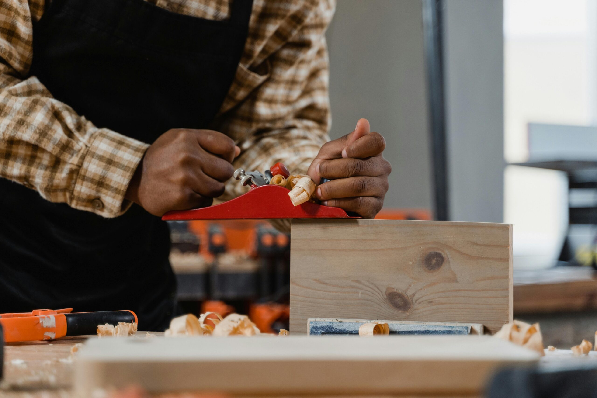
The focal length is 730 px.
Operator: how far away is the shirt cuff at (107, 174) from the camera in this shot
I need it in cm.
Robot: approximately 82.3 cm
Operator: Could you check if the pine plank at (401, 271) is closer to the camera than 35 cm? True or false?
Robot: false
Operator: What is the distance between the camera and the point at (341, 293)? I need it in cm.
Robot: approximately 73.3 cm
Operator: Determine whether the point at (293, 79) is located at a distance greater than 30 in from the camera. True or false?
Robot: true
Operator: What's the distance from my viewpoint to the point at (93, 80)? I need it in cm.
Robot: approximately 96.2 cm
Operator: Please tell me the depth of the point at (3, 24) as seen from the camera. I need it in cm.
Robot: approximately 85.9 cm
